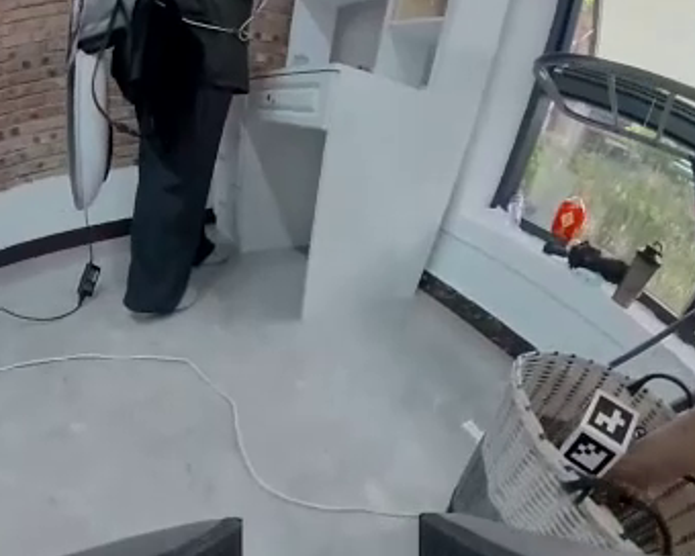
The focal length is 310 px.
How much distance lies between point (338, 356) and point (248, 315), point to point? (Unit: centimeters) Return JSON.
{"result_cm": 35}
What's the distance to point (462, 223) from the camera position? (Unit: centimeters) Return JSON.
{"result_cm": 125}
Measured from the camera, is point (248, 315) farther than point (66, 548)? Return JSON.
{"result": true}
